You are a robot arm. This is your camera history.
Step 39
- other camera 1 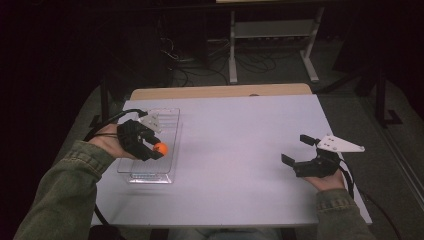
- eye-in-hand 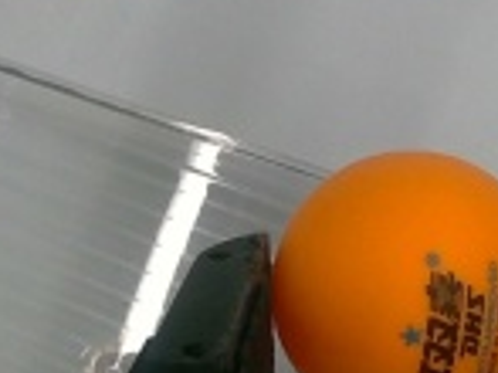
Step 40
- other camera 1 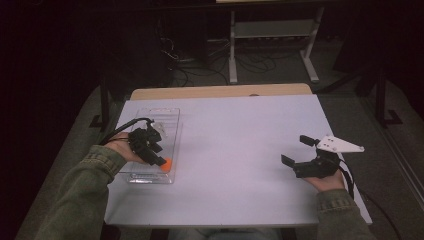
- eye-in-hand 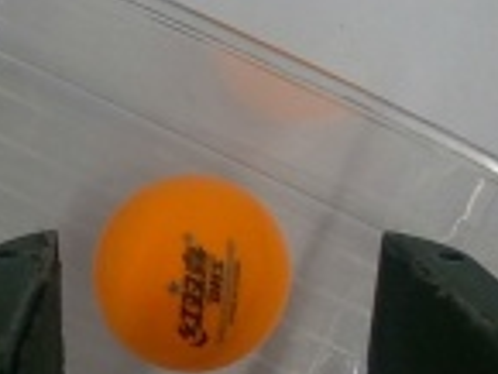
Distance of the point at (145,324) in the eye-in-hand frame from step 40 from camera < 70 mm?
no
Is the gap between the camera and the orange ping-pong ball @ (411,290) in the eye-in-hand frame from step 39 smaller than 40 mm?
no
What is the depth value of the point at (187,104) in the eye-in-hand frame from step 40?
~185 mm
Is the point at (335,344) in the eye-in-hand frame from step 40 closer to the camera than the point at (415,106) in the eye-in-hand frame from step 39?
yes
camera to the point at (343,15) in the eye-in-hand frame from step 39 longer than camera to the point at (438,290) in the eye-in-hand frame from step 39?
yes
